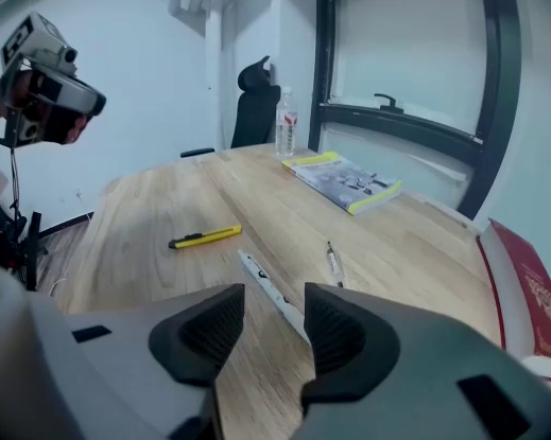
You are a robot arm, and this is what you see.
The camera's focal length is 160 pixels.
Estimate depth: point (250, 126). Answer in centimetres. Return JSON.
Answer: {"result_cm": 84.3}
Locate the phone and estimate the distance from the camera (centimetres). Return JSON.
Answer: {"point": null, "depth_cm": null}
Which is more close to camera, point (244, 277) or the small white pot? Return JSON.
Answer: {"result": null}
Given point (397, 169) and point (375, 197), return the one farther from the camera. Return JSON.
Answer: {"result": "point (397, 169)"}
Locate the yellow knife with one point. Return JSON.
Answer: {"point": [206, 239]}
